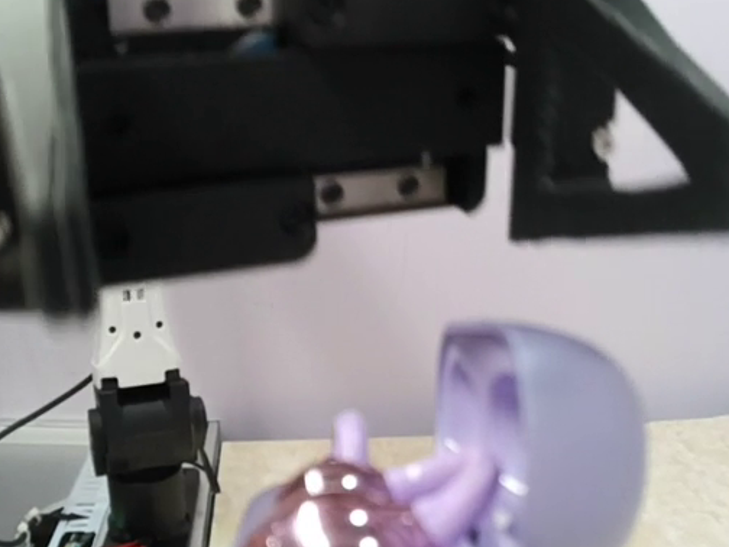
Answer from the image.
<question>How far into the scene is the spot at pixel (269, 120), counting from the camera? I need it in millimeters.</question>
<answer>152 millimeters</answer>
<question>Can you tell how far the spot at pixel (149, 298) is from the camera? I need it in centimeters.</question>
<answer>51.0 centimeters</answer>
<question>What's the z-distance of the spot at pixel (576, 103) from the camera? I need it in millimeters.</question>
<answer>153 millimeters</answer>
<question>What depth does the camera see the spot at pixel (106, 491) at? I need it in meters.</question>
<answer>0.652 meters</answer>
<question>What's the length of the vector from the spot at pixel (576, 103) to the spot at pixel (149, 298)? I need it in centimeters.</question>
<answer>41.1 centimeters</answer>
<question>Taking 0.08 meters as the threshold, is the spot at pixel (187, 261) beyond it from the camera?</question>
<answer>yes</answer>
